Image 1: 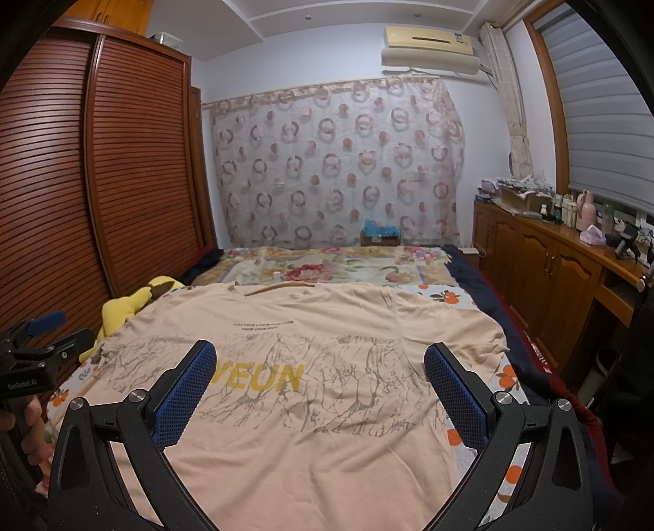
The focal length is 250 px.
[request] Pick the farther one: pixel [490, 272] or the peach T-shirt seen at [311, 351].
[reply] Pixel [490, 272].
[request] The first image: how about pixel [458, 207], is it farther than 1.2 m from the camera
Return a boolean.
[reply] True
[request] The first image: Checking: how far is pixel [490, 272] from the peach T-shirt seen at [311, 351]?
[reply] 1.98 m.
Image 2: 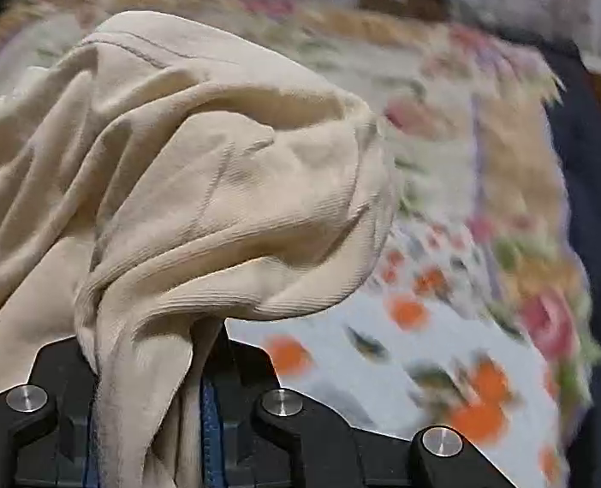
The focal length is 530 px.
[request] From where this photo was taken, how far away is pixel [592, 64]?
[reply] 1.67 m.
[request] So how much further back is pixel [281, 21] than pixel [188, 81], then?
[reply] 1.04 m.
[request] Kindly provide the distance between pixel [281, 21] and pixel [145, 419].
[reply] 1.20 m.
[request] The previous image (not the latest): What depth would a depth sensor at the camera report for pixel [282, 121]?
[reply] 1.90 m.
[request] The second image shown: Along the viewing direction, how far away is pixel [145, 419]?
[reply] 0.08 m.
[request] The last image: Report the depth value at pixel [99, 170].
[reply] 0.11 m.
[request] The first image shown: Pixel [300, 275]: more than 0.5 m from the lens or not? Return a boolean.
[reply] True
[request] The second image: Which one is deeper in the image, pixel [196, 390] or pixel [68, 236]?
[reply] Pixel [68, 236].
